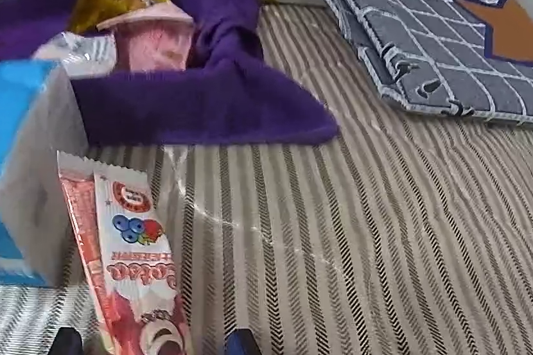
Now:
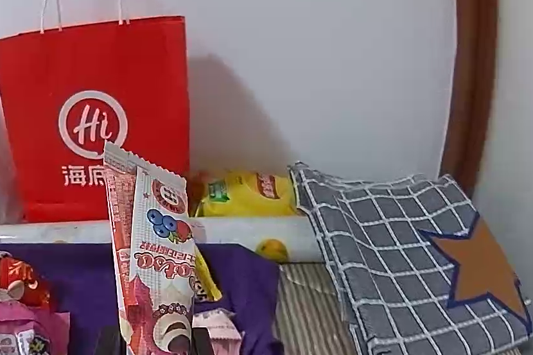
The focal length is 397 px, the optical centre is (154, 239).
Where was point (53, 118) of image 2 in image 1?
out of view
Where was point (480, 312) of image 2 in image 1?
[527, 74]
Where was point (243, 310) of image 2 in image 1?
[206, 17]
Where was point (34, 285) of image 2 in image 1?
out of view
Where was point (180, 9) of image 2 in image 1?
out of view
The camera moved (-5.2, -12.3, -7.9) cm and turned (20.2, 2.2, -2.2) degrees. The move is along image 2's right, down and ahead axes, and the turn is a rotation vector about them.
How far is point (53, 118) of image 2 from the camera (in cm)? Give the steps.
Match in image 1: out of view, so can't triangulate
Depth by eye ≈ 44.4 cm
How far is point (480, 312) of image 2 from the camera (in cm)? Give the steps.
Match in image 1: (527, 74)
Lens distortion: too large to triangulate
Depth by eye ≈ 31.1 cm
